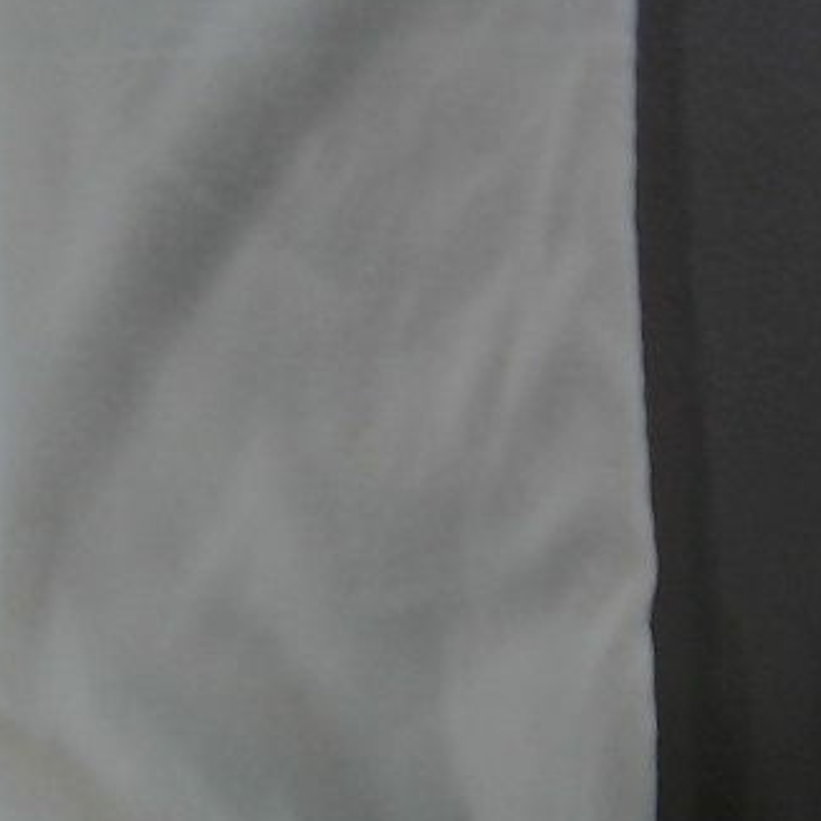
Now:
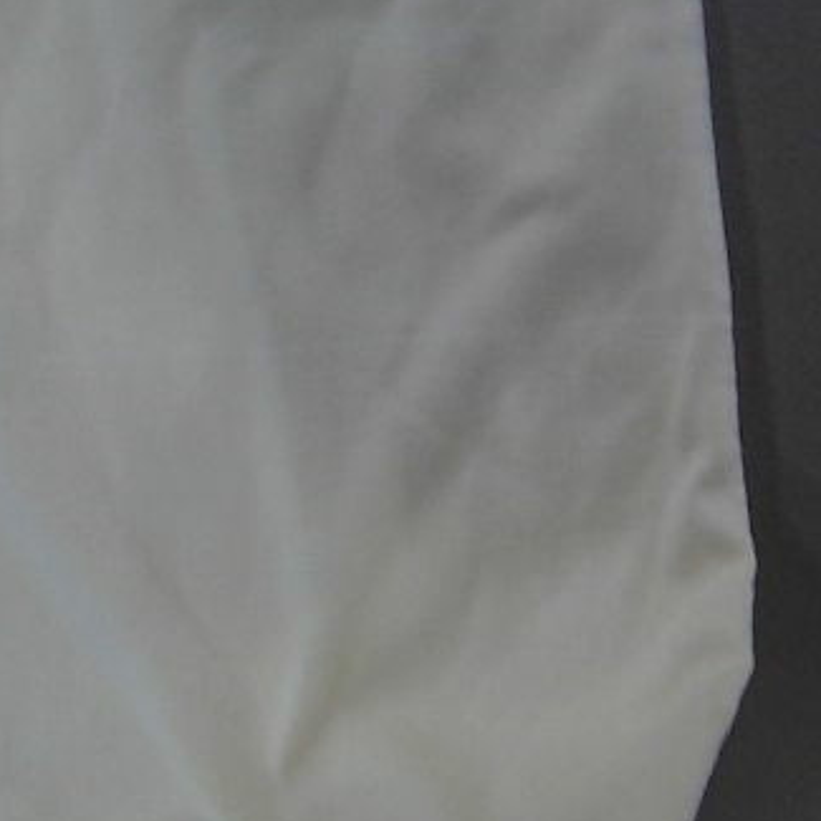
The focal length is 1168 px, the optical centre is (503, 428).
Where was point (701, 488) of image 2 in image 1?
[575, 300]
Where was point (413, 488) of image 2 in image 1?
[166, 276]
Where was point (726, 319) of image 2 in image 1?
[627, 47]
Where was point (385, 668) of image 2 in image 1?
[117, 533]
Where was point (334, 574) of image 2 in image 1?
[51, 396]
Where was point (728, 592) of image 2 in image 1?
[602, 448]
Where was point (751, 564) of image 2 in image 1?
[636, 410]
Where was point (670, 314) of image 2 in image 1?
[547, 34]
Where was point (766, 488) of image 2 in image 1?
[666, 302]
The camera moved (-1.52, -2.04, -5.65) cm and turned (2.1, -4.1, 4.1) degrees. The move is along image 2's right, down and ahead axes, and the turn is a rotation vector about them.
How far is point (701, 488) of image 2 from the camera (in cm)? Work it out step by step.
Same point in image 1: (575, 300)
Lens distortion: small
Corrected for the turn = (575, 300) rotated by (-2.1, 4.1, -4.1) degrees = (651, 335)
Parallax in y = 335 - 488 = -153 px
Pixels from centre = 335 - 428 = -93 px
Depth = (focal length * move down - pixels from centre * move ahead) / parallax = (1168 * (-2.04) - (-93) * (-5.65)) / (-153) = (-2382.72 - 525.45) / (-153) = -2908.17 / (-153) = 19.0 cm
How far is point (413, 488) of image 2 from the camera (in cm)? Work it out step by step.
Same point in image 1: (166, 276)
Lens distortion: small
Corrected for the turn = (166, 276) rotated by (-2.1, 4.1, -4.1) degrees = (248, 343)
Parallax in x = 248 - 413 = -165 px
Pixels from centre = 248 - 503 = -255 px
Depth = (focal length * move right - pixels from centre * move ahead) / parallax = (1168 * (-1.52) - (-255) * (-5.65)) / (-165) = (-1775.36 - 1440.75) / (-165) = -3216.11 / (-165) = 19.5 cm
